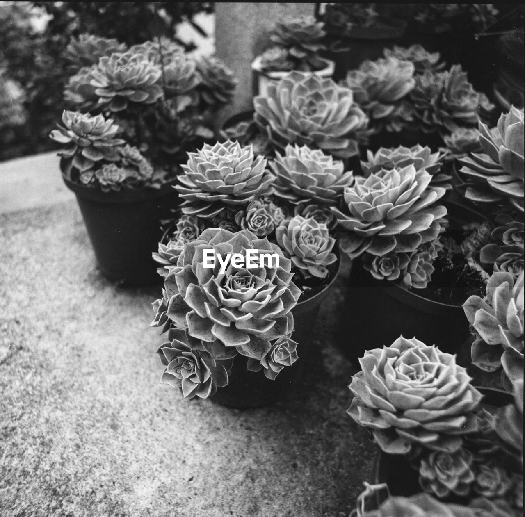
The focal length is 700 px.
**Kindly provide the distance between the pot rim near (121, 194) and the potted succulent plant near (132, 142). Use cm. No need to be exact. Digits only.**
12

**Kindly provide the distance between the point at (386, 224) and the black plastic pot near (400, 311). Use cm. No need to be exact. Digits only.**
11

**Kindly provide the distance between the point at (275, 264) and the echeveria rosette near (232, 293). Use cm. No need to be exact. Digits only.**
6

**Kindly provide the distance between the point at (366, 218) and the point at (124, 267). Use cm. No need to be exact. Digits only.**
37

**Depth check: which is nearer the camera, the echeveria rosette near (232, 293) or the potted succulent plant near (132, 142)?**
echeveria rosette

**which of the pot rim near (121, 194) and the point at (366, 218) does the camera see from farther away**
pot rim near (121, 194)

